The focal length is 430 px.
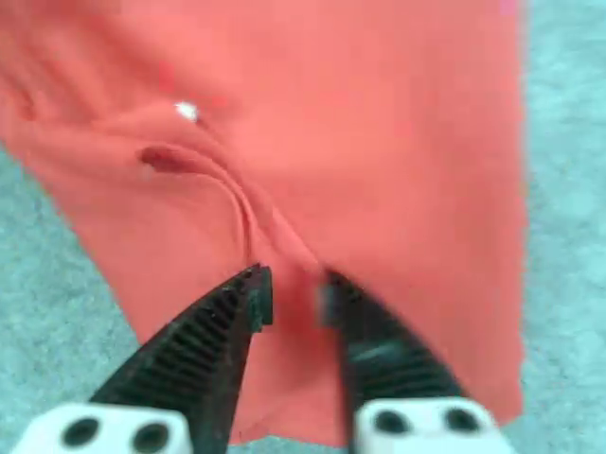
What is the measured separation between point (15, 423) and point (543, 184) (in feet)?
0.779

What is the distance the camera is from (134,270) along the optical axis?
5.82 inches

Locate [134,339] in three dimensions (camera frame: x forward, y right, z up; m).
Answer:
(0.172, -0.065, -0.046)

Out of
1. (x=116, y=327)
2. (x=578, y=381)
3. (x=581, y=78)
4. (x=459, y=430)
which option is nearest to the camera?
(x=459, y=430)

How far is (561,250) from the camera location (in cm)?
16.1

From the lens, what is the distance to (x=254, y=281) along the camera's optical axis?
124 mm

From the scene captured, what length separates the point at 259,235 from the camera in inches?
5.58

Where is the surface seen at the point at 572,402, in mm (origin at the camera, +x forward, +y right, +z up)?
(198, 126, -83)

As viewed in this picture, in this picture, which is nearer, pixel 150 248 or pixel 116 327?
pixel 150 248

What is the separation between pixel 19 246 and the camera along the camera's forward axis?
0.498 feet

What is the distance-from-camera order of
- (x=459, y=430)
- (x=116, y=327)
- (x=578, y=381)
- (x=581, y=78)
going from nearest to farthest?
(x=459, y=430)
(x=581, y=78)
(x=116, y=327)
(x=578, y=381)

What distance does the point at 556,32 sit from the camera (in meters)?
0.127

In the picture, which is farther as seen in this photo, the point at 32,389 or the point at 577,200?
the point at 32,389

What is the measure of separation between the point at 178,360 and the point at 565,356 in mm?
171

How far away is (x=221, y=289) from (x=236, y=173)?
0.039m

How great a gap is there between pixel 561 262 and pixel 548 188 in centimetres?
3.3

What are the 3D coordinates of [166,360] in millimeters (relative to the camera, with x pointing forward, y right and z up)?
(91, -28, -29)

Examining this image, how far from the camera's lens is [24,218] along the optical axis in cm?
14.7

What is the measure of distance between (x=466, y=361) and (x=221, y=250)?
96mm

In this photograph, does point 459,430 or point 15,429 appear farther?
point 15,429

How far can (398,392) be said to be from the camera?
3.30 inches

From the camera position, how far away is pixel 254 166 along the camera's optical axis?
0.137 m

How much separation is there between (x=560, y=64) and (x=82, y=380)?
211 mm
